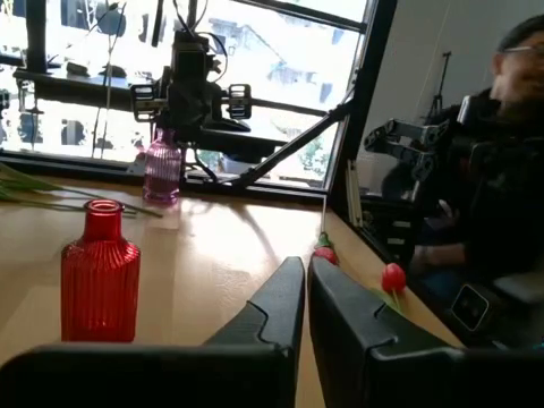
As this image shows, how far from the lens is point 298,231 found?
0.646 metres

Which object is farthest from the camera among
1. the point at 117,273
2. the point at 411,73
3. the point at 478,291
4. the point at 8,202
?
the point at 411,73

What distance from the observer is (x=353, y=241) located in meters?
0.654

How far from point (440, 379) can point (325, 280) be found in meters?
0.048

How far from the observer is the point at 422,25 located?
3.225 meters

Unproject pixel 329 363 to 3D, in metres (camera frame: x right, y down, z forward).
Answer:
(0.013, 0.035, 0.080)

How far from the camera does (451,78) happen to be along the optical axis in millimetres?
3373

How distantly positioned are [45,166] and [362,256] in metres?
0.597

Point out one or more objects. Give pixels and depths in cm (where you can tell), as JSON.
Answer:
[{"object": "pink vase", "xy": [163, 170], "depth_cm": 63.4}, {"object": "person", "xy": [519, 170]}, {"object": "red vase", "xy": [101, 272], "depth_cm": 28.2}]

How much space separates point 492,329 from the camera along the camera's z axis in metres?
0.431

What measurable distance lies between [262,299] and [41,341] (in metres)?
0.316

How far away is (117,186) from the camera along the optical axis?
696 mm

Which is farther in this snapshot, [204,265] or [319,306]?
[204,265]

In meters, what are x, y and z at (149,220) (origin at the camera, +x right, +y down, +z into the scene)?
(-0.193, 0.026, 0.577)

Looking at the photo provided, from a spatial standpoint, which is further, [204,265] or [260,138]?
[260,138]

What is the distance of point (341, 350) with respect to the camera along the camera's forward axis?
0.070 meters

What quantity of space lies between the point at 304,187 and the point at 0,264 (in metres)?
0.592

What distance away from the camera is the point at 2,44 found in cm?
284.1
